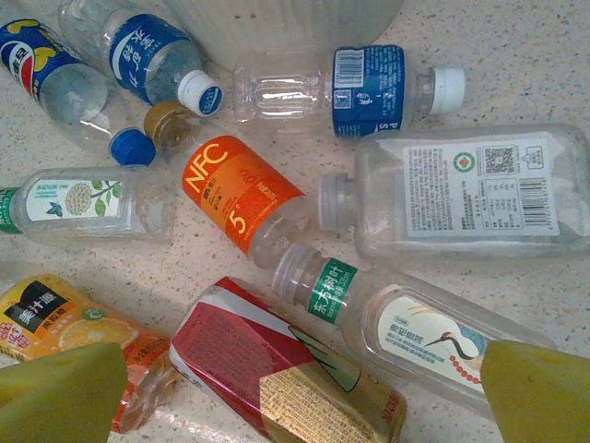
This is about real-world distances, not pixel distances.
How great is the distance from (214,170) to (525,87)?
0.806ft

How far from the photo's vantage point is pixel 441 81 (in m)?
0.241

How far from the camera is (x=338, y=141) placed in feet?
0.966

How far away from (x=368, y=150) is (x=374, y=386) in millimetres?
143

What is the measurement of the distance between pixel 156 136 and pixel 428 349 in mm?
245

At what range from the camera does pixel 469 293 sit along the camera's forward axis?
253 mm

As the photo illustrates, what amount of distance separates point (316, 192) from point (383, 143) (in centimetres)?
7.3

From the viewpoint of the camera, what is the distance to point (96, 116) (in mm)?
288

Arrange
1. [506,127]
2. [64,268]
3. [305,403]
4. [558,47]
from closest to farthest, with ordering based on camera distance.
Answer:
[305,403]
[506,127]
[558,47]
[64,268]

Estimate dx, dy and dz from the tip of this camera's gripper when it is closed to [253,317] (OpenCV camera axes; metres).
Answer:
(-0.027, 0.020, 0.120)

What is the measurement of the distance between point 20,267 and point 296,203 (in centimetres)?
26.8

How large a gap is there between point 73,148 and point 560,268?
1.373 feet

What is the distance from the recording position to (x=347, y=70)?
0.236m

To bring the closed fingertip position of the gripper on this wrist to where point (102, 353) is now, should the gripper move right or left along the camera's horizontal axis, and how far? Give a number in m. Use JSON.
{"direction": "left", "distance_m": 0.047}

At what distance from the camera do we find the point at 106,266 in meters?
0.306

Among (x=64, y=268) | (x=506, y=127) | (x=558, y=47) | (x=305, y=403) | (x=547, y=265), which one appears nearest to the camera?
(x=305, y=403)

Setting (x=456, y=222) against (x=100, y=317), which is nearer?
(x=456, y=222)

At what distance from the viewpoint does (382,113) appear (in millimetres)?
240

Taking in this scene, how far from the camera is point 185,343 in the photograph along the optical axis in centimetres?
21.2

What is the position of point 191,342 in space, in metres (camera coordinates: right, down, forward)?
(-0.062, 0.069, 0.212)

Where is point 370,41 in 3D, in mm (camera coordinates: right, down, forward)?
(62, -154, 301)

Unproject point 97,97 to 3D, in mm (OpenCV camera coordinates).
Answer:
(-163, -105, 294)

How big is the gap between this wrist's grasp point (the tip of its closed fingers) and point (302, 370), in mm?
117

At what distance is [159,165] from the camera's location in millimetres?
302

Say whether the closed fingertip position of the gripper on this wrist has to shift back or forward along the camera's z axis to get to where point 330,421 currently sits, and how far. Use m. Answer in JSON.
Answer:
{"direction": "forward", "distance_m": 0.098}

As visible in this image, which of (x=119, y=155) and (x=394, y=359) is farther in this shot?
(x=119, y=155)
